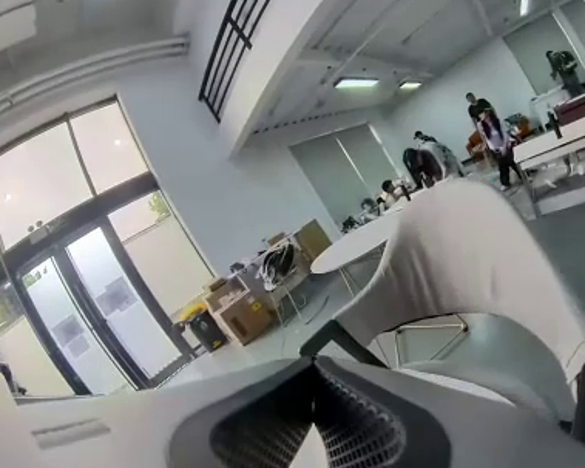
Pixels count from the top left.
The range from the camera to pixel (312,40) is 91.1 inches.
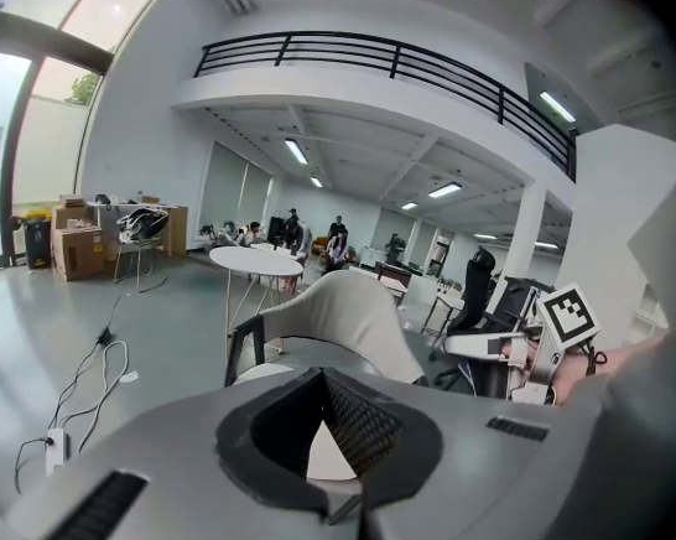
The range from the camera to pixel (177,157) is 90.1 inches.
